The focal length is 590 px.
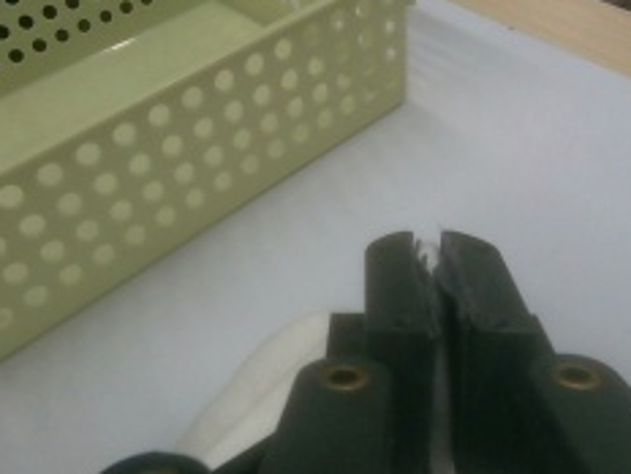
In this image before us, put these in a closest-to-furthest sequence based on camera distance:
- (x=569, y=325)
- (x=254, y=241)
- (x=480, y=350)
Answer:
(x=480, y=350)
(x=569, y=325)
(x=254, y=241)

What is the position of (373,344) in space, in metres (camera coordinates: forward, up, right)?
(0.074, -0.013, 0.007)

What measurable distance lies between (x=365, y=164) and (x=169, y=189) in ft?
0.321

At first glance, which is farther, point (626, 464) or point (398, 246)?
point (398, 246)

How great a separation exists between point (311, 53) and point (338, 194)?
0.067m

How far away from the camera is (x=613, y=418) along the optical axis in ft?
0.196

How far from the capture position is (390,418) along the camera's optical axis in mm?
64

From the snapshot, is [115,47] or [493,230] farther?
[115,47]

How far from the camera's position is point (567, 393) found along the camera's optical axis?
6.4 centimetres

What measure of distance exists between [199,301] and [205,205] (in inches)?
1.79

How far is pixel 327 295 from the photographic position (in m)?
0.251

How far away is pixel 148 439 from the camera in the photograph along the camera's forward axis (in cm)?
22.2

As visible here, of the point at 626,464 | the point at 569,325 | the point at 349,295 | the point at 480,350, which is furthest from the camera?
the point at 349,295

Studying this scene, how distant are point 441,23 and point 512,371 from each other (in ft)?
1.145

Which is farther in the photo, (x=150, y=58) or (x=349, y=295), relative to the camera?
(x=150, y=58)

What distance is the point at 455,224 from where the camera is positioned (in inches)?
10.44

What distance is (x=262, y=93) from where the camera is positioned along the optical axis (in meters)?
0.261

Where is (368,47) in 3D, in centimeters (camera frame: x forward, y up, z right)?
(28.5, 9.1, 2.6)

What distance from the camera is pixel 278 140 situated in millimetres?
282

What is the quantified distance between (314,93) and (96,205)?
108mm

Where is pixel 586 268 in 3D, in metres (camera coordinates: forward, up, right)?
(0.237, -0.013, 0.113)

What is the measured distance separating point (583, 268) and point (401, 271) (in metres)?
0.182

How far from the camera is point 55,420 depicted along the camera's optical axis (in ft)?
0.768
